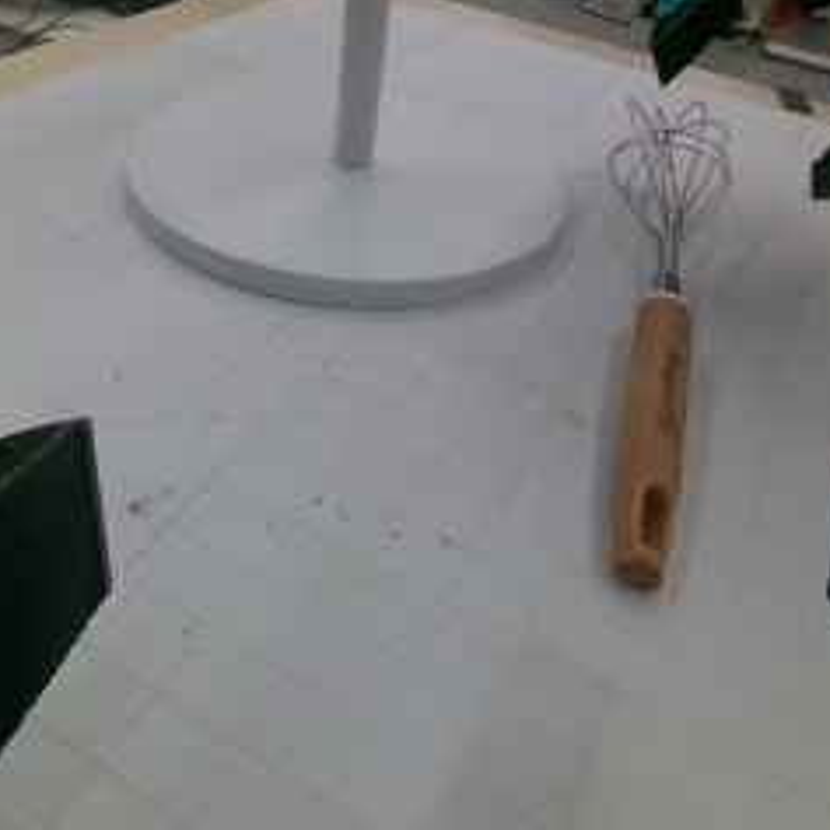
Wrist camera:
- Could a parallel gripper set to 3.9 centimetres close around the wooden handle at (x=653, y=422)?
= Yes.
